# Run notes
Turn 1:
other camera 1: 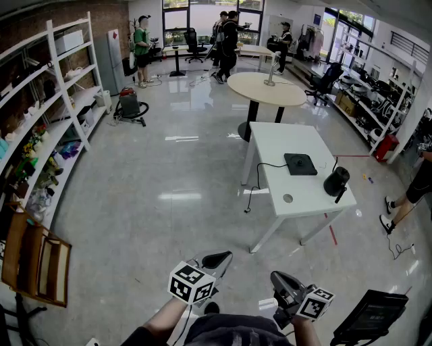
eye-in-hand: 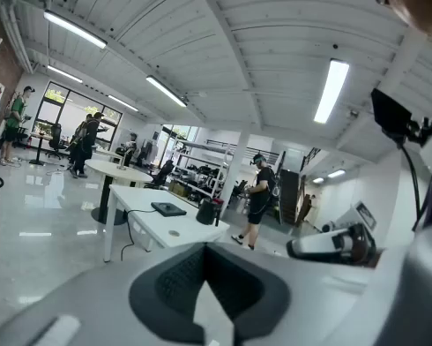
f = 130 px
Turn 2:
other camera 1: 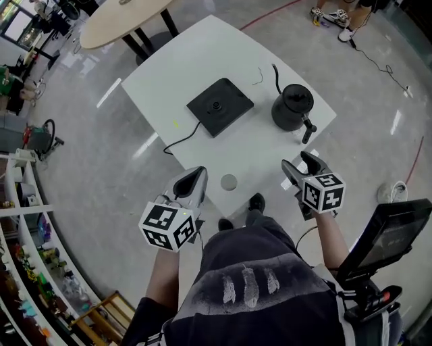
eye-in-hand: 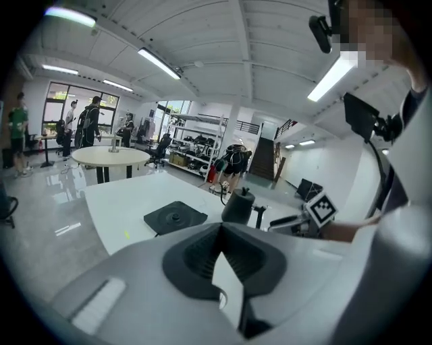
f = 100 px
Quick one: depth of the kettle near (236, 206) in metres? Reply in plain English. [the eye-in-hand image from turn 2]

Depth: 0.40 m.

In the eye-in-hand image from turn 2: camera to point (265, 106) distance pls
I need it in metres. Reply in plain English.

I'd say 2.59 m.

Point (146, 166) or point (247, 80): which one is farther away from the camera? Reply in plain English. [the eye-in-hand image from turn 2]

That would be point (146, 166).

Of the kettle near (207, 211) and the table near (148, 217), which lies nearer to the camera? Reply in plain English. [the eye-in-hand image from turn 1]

The table sits closer.

